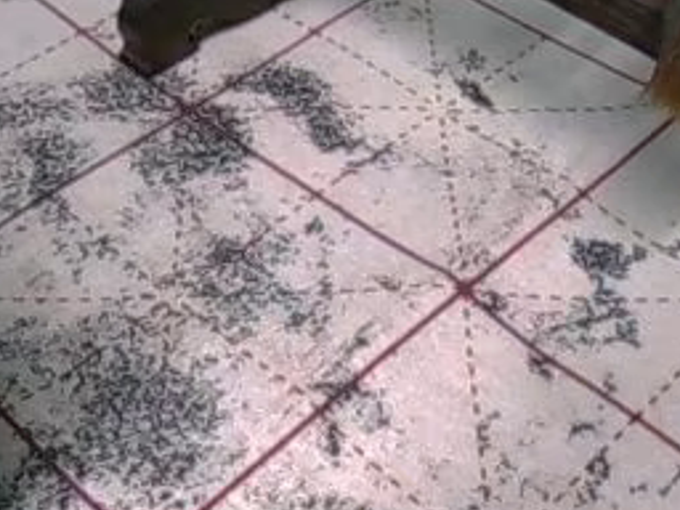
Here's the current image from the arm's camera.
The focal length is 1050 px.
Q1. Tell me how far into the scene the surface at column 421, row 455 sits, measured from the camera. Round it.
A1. Around 22 centimeters

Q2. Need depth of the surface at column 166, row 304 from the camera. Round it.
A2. Around 25 centimeters

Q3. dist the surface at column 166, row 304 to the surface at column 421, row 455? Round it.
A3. Around 7 centimeters

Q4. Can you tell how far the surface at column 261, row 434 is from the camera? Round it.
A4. Around 23 centimeters

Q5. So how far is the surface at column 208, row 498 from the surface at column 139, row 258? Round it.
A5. Around 7 centimeters

